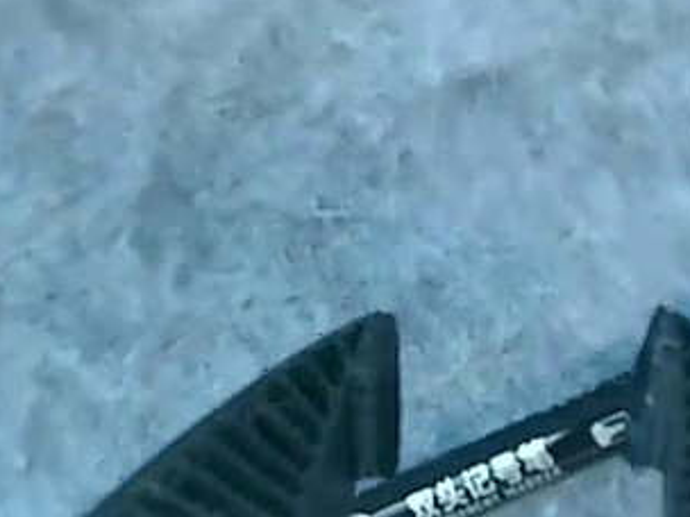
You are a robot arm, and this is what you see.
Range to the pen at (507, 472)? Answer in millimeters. Roughly 148 mm from the viewpoint.
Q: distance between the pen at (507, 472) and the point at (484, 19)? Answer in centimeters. Somewhere around 6.4 cm.
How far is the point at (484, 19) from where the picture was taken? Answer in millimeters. About 132 mm from the camera.
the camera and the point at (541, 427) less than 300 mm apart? Yes.
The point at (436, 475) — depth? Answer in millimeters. Looks like 154 mm.
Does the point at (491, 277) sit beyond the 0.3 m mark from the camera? No.
